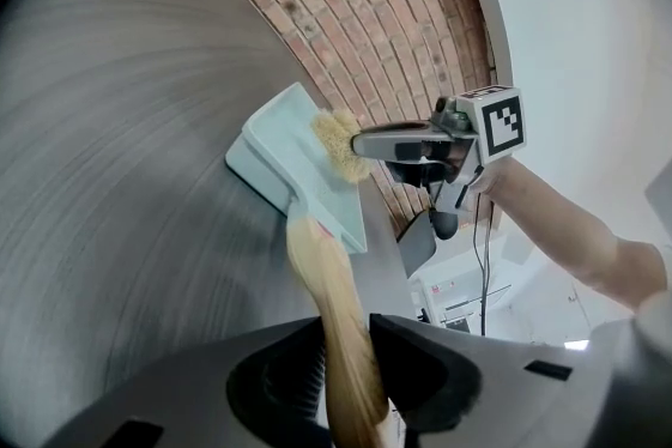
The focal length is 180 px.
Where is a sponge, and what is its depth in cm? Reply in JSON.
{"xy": [334, 128], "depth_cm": 18.4}
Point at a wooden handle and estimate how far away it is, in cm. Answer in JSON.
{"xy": [345, 325], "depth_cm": 8.8}
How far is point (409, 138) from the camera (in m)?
0.170
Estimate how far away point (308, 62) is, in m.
0.468
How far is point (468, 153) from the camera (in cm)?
15.6
